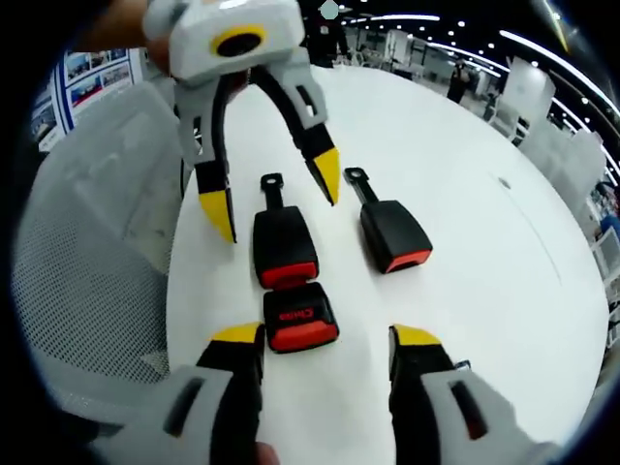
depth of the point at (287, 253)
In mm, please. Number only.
156
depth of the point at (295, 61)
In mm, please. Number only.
102
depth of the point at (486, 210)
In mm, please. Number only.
241
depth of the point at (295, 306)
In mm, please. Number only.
134
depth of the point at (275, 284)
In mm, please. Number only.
156
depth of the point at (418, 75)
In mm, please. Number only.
3347
